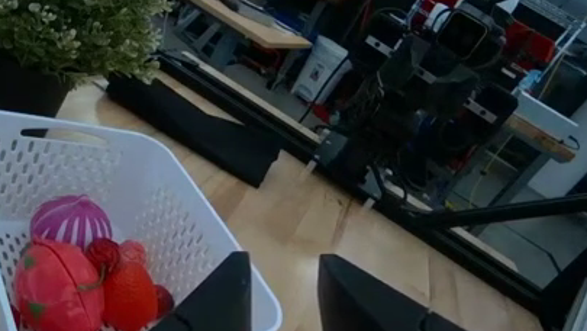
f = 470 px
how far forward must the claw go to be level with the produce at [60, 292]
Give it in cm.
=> Roughly 12.8 centimeters.
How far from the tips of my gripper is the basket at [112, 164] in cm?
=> Roughly 27.6 centimeters.
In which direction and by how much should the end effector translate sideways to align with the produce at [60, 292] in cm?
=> Left: 11.1 centimeters.
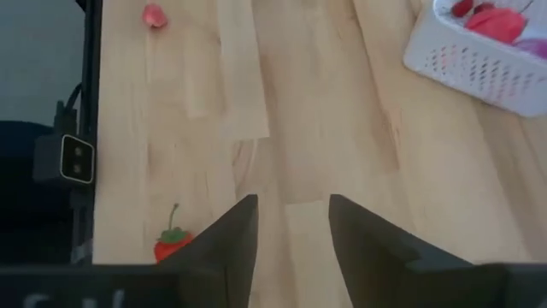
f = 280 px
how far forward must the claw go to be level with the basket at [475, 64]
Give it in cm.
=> Roughly 20.7 centimeters.
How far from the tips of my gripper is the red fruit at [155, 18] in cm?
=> Roughly 33.5 centimeters.
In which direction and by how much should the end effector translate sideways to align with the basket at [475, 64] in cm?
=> Right: 20.3 centimeters.
